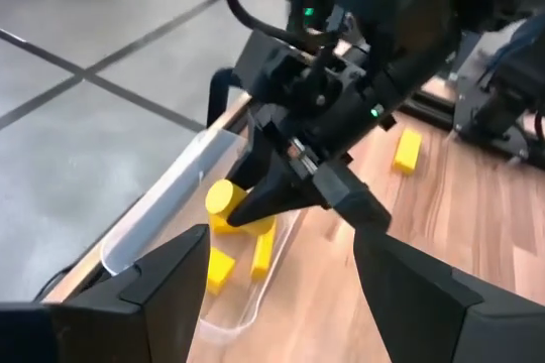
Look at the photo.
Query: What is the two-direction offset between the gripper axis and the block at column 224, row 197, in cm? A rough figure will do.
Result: 4 cm left, 5 cm down
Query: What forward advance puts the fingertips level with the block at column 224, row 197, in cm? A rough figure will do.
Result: 16 cm
